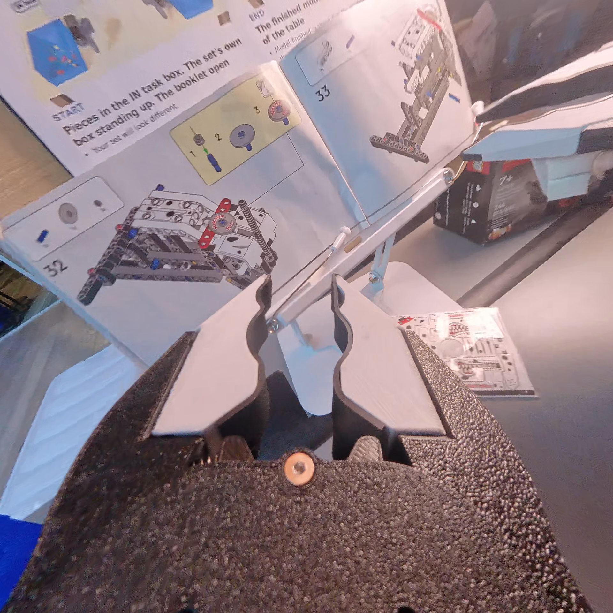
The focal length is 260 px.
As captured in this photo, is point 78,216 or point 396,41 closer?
point 78,216

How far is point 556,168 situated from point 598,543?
248 mm

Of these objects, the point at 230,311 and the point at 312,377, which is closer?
the point at 230,311

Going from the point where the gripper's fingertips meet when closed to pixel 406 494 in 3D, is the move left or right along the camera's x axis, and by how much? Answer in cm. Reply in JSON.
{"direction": "right", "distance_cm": 1.9}

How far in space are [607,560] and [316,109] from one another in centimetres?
35.2

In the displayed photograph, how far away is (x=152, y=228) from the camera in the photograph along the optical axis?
15.8cm

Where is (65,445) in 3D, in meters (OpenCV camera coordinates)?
(-0.742, 0.428, 0.791)

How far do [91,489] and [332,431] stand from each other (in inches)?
10.17

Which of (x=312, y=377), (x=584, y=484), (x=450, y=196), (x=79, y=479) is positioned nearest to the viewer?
(x=79, y=479)

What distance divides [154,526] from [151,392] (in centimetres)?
3.5

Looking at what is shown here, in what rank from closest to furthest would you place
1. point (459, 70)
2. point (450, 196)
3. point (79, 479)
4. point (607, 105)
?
point (79, 479), point (607, 105), point (459, 70), point (450, 196)

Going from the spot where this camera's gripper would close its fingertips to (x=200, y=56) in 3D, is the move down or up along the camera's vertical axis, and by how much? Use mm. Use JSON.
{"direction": "up", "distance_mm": 139}

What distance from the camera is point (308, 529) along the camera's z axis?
0.044 m

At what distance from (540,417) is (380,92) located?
0.963 feet

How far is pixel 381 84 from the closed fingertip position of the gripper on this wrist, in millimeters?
161

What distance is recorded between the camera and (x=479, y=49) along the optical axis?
1.836ft

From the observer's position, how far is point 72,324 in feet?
8.155

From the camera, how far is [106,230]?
150 mm

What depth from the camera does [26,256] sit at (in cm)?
14.1

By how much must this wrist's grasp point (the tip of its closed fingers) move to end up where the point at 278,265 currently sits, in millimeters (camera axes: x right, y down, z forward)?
(-20, -15, 32)

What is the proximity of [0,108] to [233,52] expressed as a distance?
130mm

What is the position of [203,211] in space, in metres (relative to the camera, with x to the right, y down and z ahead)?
(-0.066, -0.061, 0.165)

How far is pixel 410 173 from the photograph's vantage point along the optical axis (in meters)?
0.205

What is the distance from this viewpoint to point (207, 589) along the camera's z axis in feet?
0.125

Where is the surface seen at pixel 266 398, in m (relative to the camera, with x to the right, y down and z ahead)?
(-0.012, 0.028, 0.079)

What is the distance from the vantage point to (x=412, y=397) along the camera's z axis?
7.2 centimetres

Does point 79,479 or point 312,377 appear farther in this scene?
point 312,377
